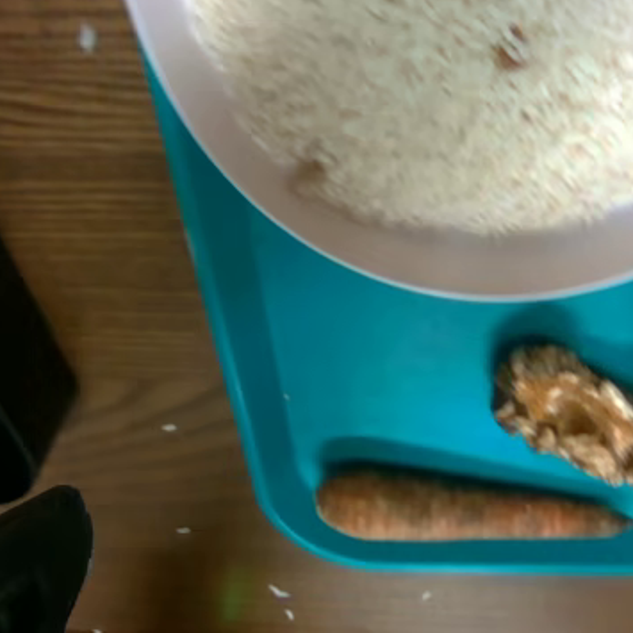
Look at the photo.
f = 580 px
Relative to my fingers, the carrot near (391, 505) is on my right.
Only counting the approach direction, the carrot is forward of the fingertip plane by 10.3 centimeters.
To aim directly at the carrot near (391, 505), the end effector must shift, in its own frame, down.
